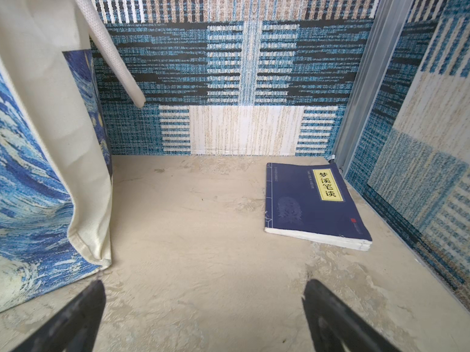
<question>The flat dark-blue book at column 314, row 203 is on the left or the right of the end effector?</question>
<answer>right</answer>
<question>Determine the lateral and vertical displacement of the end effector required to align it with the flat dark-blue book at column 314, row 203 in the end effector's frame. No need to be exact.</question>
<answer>17 cm right / 9 cm down</answer>
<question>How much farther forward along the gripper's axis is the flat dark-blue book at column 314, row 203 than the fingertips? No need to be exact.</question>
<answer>around 21 cm</answer>
